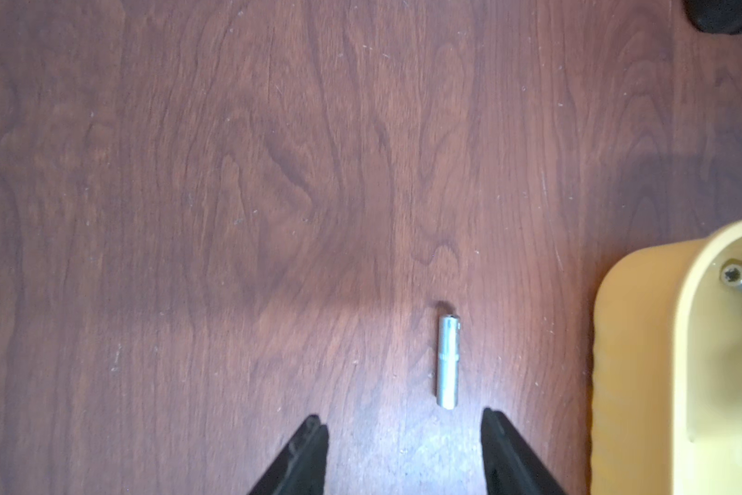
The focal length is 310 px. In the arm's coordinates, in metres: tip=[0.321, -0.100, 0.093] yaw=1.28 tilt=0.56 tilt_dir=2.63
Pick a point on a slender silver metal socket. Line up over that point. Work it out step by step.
Slender silver metal socket: at (449, 323)
Going straight down, the gripper lands at: (389, 347)
Error right in the image ≈ 0.032 m
Error up in the image ≈ 0.013 m
Image right, in the arm's axes = (cos(yaw), sin(yaw)) = (cos(1.28), sin(1.28)) = (0.287, 0.958)
Image up, in the arm's axes = (-sin(yaw), cos(yaw)) = (-0.958, 0.287)
Move = error right · image right + error up · image up = 0.032 · (0.287, 0.958) + 0.013 · (-0.958, 0.287) = (-0.003, 0.034) m
Goal = tip + move = (0.321, -0.100) + (-0.003, 0.034) = (0.318, -0.066) m
Length of the move = √((-0.003)² + 0.034²) = 0.034 m
Lined up before moving (within 0.02 m)? 0.034 ≥ 0.02, so no
